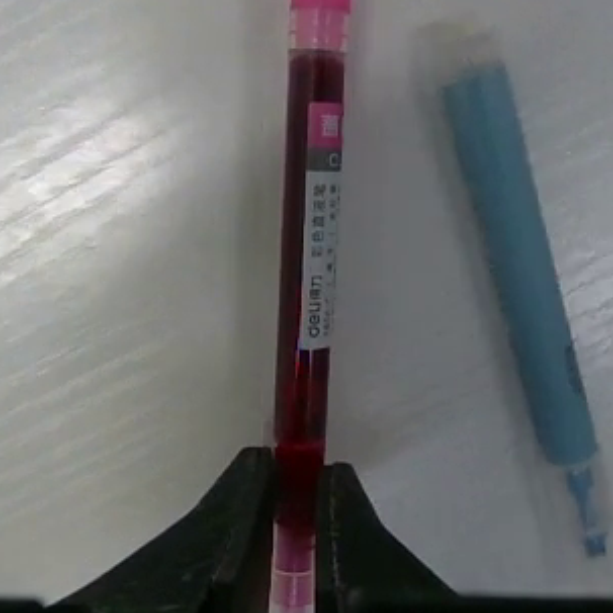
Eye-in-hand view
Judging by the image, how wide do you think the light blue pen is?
1.1 centimeters
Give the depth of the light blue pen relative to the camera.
I'd say 13.6 centimeters.
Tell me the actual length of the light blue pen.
It's about 11.3 centimeters long.
